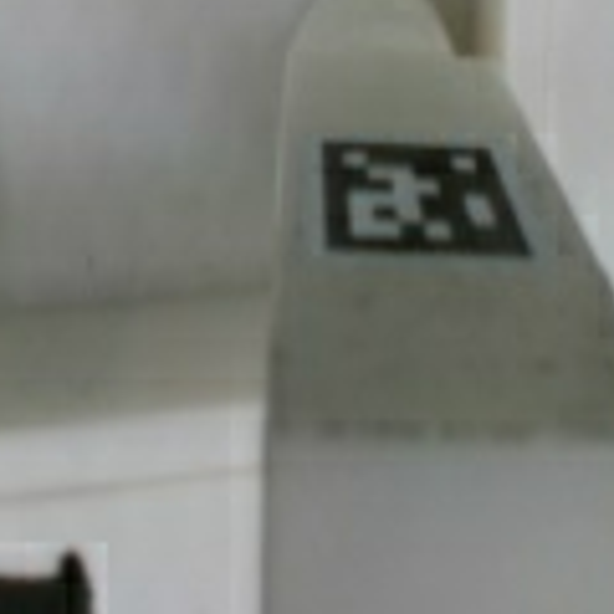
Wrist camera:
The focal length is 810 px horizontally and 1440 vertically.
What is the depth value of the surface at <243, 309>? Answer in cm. 15.6 centimeters.
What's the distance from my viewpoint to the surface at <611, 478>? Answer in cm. 6.0 centimeters.
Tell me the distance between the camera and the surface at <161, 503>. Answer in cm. 13.7 centimeters.
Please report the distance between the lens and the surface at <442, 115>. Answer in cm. 10.3 centimeters.
